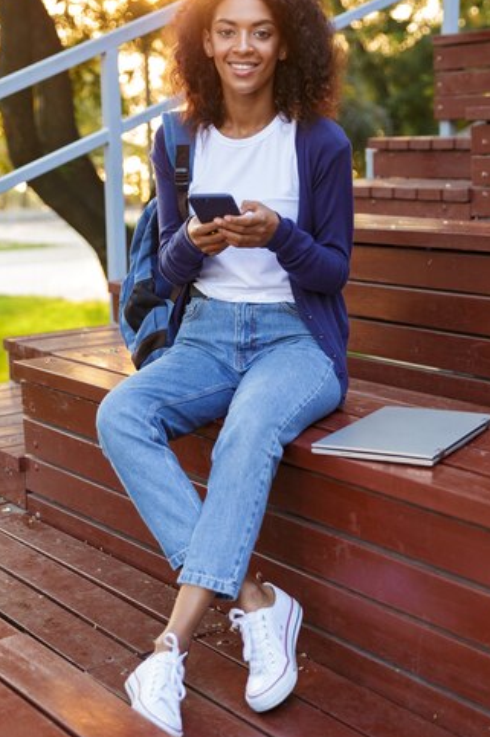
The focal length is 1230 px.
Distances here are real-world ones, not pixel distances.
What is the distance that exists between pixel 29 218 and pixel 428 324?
87.2ft

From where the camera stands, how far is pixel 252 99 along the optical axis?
278cm

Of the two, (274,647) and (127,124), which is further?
(127,124)

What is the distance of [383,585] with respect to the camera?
2.37 metres

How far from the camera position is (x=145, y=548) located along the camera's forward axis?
9.92 ft

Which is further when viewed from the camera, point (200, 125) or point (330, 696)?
point (200, 125)

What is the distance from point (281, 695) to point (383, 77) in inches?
607

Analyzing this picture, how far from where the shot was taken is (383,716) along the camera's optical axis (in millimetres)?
2311

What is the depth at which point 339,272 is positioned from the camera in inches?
104

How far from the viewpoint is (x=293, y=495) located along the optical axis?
2.55 metres

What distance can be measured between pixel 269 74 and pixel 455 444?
3.12 feet

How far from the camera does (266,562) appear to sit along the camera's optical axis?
266 cm

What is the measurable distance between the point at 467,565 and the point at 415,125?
15428 millimetres

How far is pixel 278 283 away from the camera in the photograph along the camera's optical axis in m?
2.72

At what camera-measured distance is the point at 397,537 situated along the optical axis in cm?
232

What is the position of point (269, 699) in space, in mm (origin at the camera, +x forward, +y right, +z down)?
(2267, 45, 610)

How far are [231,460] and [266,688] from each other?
0.43 meters

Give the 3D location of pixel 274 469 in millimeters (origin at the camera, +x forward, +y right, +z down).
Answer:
(2400, 57, 197)

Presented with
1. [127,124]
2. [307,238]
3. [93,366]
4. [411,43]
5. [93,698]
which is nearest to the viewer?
[93,698]

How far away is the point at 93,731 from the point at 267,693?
38 cm

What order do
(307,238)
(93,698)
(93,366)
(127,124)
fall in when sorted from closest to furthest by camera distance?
(93,698), (307,238), (93,366), (127,124)

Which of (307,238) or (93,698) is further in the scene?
(307,238)

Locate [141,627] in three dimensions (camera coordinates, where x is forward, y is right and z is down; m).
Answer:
(2.69, -0.23, 0.57)
